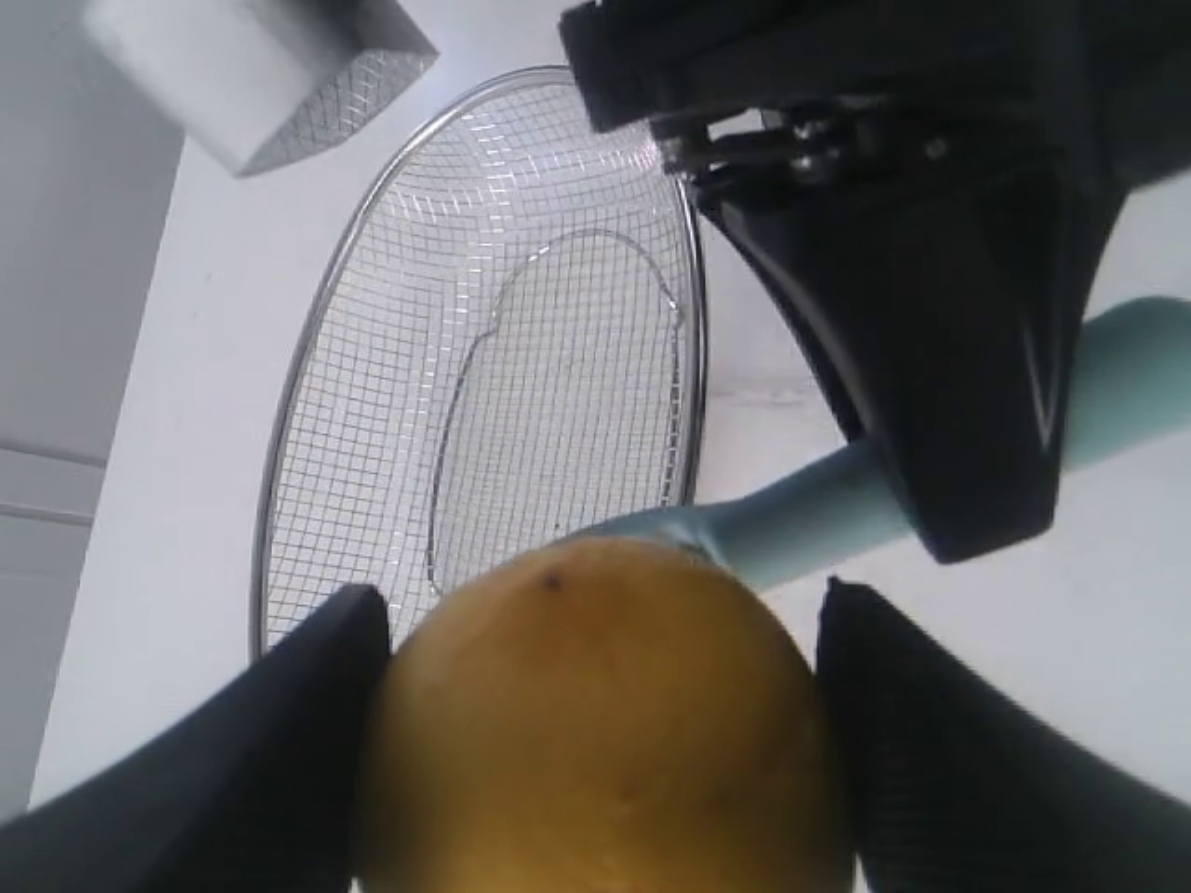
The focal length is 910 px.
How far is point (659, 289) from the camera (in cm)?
37.7
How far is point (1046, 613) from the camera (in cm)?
27.2
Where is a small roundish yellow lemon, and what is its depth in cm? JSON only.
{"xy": [602, 724], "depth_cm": 8.7}
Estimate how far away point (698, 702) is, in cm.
9.0
